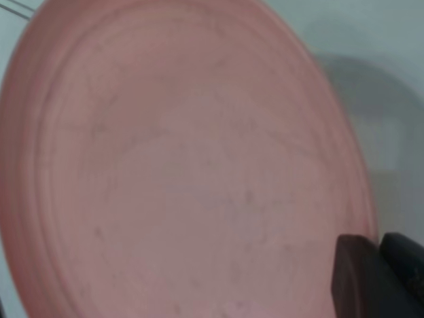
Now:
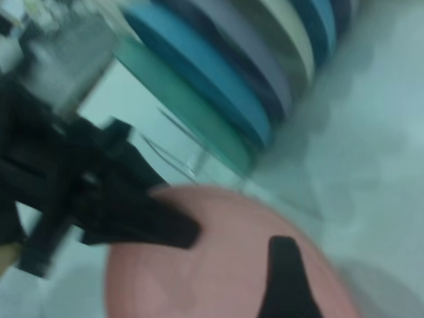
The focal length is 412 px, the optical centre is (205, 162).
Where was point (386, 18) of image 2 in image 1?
out of view
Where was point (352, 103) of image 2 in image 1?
out of view
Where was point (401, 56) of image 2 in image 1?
out of view
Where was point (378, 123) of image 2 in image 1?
out of view
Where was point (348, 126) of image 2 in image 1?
out of view
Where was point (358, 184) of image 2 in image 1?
out of view
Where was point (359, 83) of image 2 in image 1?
out of view
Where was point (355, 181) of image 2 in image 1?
out of view
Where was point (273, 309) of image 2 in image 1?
on the gripper
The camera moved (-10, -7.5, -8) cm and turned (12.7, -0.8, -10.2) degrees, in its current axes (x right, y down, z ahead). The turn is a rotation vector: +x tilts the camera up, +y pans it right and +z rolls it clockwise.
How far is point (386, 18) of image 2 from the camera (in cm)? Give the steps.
Match in image 1: out of view, so can't triangulate
Estimated depth ~ 44.4 cm
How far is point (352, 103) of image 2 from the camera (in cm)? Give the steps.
Match in image 1: out of view, so can't triangulate
Estimated depth ~ 42.6 cm
